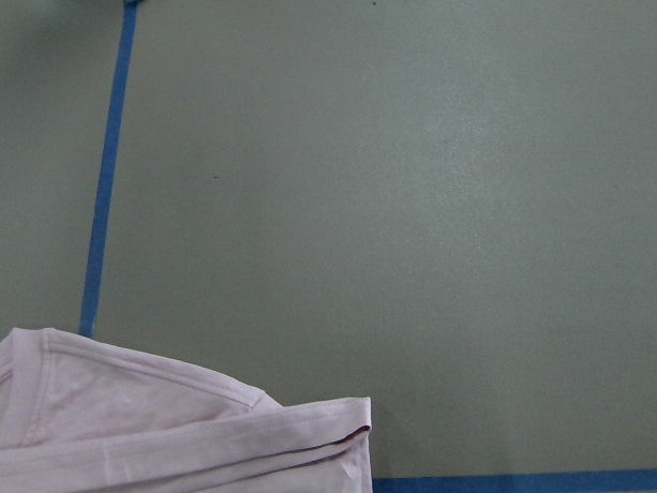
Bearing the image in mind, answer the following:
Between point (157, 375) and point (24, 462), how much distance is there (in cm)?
8.3

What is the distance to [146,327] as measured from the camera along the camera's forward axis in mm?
292

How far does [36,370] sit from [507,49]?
366 mm

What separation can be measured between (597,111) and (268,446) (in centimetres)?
29.0

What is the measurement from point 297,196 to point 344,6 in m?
0.16

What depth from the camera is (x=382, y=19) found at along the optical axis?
0.36 meters

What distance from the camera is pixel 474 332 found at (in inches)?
10.99

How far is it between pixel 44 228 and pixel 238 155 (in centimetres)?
13.4

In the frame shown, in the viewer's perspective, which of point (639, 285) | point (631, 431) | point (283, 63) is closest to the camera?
point (631, 431)

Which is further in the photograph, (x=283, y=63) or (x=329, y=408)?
(x=283, y=63)

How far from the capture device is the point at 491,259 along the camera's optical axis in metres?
0.29

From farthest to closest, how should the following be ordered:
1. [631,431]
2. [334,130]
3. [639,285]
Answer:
[334,130] > [639,285] > [631,431]

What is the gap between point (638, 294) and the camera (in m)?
0.28

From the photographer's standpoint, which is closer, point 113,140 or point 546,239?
point 546,239

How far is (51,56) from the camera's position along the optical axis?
1.218 ft

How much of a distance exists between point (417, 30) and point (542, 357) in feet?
0.78

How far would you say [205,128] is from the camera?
1.111ft

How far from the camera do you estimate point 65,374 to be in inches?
11.23

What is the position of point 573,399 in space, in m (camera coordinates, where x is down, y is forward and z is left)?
(0.081, 0.263, -0.130)

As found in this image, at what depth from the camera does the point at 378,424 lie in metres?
0.27

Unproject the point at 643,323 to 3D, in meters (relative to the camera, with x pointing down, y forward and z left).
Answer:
(0.042, 0.275, -0.175)

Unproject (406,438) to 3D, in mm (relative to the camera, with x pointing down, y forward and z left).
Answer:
(102, 262, -41)

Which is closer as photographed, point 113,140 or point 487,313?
point 487,313
